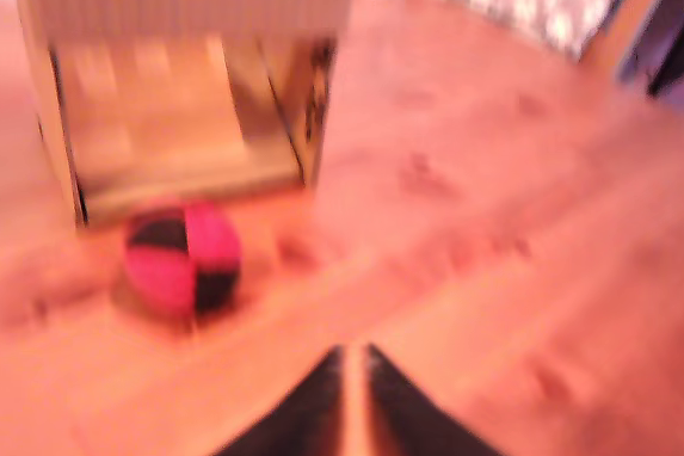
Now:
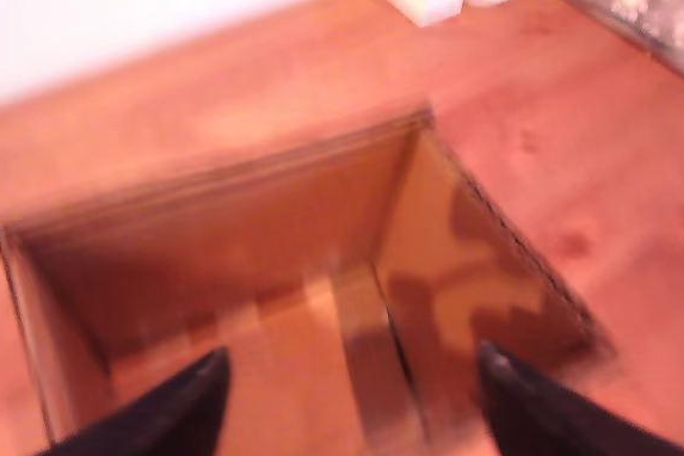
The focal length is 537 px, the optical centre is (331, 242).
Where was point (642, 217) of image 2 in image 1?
[488, 100]
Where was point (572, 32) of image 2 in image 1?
[444, 21]
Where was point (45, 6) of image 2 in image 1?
out of view
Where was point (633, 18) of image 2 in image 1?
[486, 8]
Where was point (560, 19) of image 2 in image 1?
[436, 15]
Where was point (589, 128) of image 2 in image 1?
[451, 60]
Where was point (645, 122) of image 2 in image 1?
[495, 62]
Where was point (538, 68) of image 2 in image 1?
[417, 33]
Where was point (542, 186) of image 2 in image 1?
[412, 80]
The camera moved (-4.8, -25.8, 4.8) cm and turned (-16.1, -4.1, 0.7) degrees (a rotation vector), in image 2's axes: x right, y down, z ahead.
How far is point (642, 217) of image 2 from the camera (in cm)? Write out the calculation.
Same point in image 1: (488, 100)
Lens distortion: small
Corrected for the turn = (488, 100) rotated by (16.1, 4.1, -0.7) degrees = (551, -89)
Shift in y = -89 - 217 = -306 px
Pixels from centre = -89 - 242 = -331 px
Depth = (focal length × move down - pixels from centre × move ahead) / shift = (537 × (-25.8) - (-331) × 4.8) / (-306) = (-13854.6 - (-1588.8)) / (-306) = -12265.8 / (-306) = 40.1 cm
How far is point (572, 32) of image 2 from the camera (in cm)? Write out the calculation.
Same point in image 1: (444, 21)
Lens distortion: small
Corrected for the turn = (444, 21) rotated by (16.1, 4.1, -0.7) degrees = (506, -194)
Shift in y = -194 - 32 = -226 px
Pixels from centre = -194 - 242 = -436 px
Depth = (focal length × move down - pixels from centre × move ahead) / shift = (537 × (-25.8) - (-436) × 4.8) / (-226) = (-13854.6 - (-2092.8)) / (-226) = -11761.8 / (-226) = 52.0 cm
